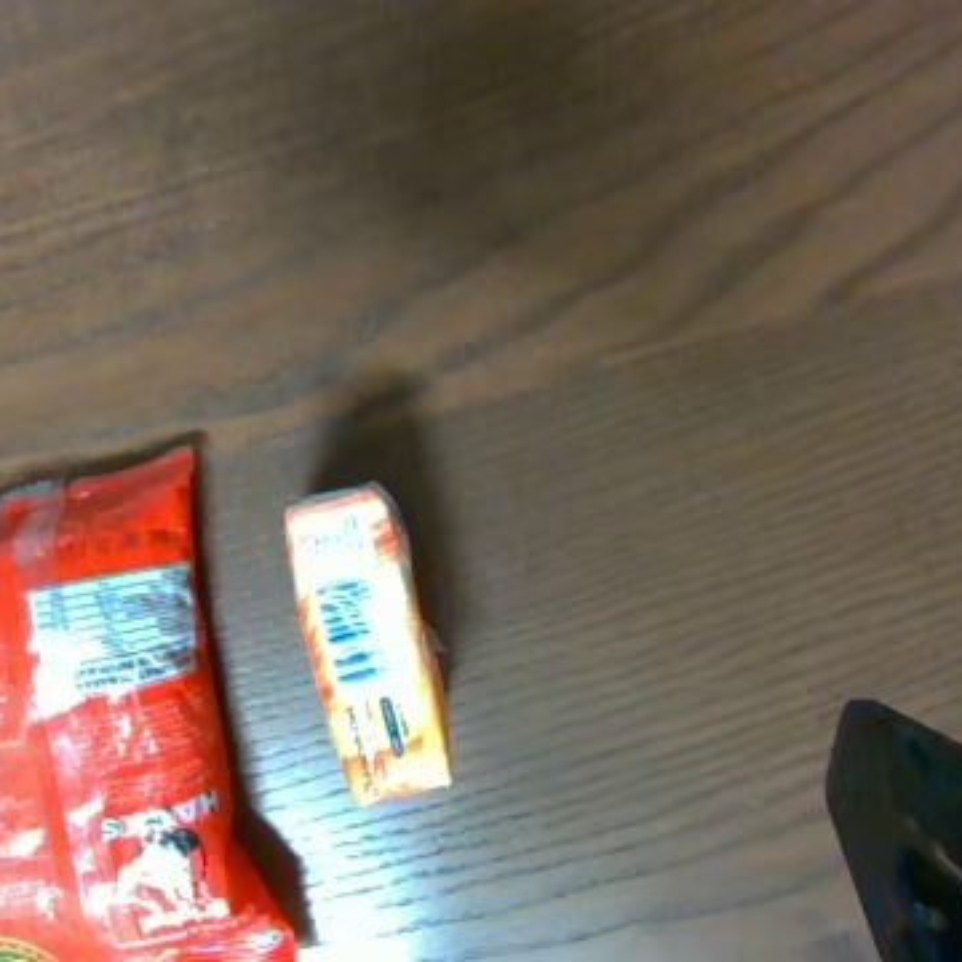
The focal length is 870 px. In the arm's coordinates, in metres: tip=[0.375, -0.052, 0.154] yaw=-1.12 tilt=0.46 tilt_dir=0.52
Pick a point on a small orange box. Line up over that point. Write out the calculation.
Small orange box: at (359, 613)
Spot straight below the gripper: (391, 637)
Gap right in the picture: about -0.007 m
Gap up in the picture: about 0.006 m
Picture right, in the arm's axes = (cos(yaw), sin(yaw)) = (cos(-1.12), sin(-1.12)) = (0.436, -0.900)
Picture up, in the arm's axes = (-sin(yaw), cos(yaw)) = (0.900, 0.436)
Move = gap right * picture right + gap up * picture up = -0.007 * (0.436, -0.900) + 0.006 * (0.900, 0.436) = (0.002, 0.009) m
New position = tip + move = (0.375, -0.052) + (0.002, 0.009) = (0.377, -0.043) m
Distance to move = sqrt(0.002^2 + 0.009^2) = 0.009 m
Lined up already (within 0.02 m)? 0.009 < 0.02, so yes
